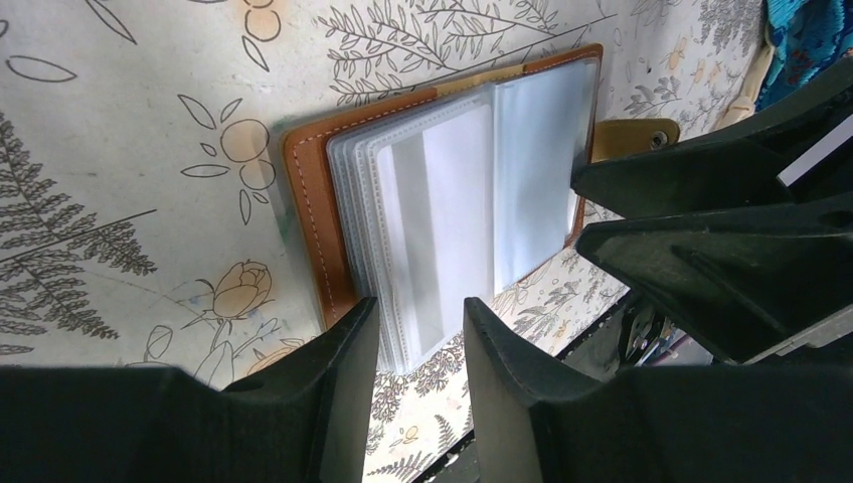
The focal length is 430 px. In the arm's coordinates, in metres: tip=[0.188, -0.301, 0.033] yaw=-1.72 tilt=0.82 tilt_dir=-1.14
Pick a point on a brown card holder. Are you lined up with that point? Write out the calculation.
Brown card holder: pixel (303, 141)
Going straight down, the gripper lands at: (409, 292)
Gap right in the picture ≈ -0.028 m
Gap up in the picture ≈ 0.056 m
Picture right, in the arm's axes = (cos(yaw), sin(yaw)) = (cos(-1.72), sin(-1.72)) = (-0.149, -0.989)
Picture up, in the arm's axes = (-sin(yaw), cos(yaw)) = (0.989, -0.149)
Move = gap right × picture right + gap up × picture up = -0.028 × (-0.149, -0.989) + 0.056 × (0.989, -0.149) = (0.060, 0.019) m
Goal = tip + move = (0.188, -0.301) + (0.060, 0.019) = (0.248, -0.282) m
Length of the move = √(0.060² + 0.019²) = 0.063 m
Lined up (within 0.02 m)? 0.063 ≥ 0.02, so no
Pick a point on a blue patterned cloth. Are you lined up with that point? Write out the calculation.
Blue patterned cloth: pixel (810, 27)
Going straight down, the gripper lands at: (409, 292)
Gap right in the picture ≈ 0.422 m
Gap up in the picture ≈ 0.089 m
Picture right, in the arm's axes = (cos(yaw), sin(yaw)) = (cos(-1.72), sin(-1.72)) = (-0.149, -0.989)
Picture up, in the arm's axes = (-sin(yaw), cos(yaw)) = (0.989, -0.149)
Move = gap right × picture right + gap up × picture up = 0.422 × (-0.149, -0.989) + 0.089 × (0.989, -0.149) = (0.025, -0.431) m
Goal = tip + move = (0.188, -0.301) + (0.025, -0.431) = (0.213, -0.732) m
Length of the move = √(0.025² + (-0.431)²) = 0.432 m
Lined up (within 0.02 m)? 0.432 ≥ 0.02, so no
